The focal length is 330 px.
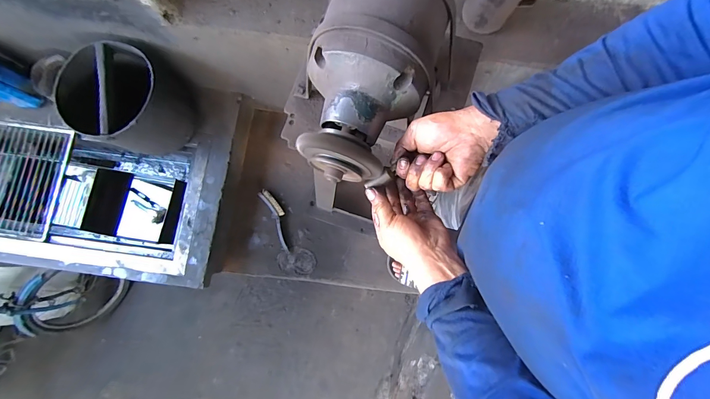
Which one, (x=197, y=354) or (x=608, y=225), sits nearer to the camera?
(x=608, y=225)

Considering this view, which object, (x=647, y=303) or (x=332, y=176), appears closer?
(x=647, y=303)

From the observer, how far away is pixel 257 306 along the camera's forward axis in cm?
203.1

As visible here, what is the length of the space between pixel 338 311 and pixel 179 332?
3.269 ft

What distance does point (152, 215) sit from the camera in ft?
4.560

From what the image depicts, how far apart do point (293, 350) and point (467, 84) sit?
1907 millimetres

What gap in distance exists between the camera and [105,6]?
0.879 metres

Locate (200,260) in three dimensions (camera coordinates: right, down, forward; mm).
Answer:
(-553, 218, 1184)

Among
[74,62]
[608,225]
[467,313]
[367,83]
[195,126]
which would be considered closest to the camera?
[608,225]

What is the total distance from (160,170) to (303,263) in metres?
0.802

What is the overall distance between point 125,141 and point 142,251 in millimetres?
411

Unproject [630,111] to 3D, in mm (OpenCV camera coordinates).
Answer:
(209, -67, 251)

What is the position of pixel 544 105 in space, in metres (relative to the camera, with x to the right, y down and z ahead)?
(0.199, -0.098, 0.346)

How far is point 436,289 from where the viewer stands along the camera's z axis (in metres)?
0.371

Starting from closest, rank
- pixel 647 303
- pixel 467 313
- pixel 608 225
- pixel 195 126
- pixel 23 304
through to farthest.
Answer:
pixel 647 303 < pixel 608 225 < pixel 467 313 < pixel 195 126 < pixel 23 304

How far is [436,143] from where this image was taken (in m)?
0.400

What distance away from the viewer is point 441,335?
0.360 metres

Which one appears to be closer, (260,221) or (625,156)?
(625,156)

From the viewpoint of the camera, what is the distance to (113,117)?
3.281 ft

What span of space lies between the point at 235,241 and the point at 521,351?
3.962 feet

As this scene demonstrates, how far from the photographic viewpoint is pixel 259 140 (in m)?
1.412

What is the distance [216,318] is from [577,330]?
2.136 m

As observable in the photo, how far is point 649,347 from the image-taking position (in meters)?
0.166
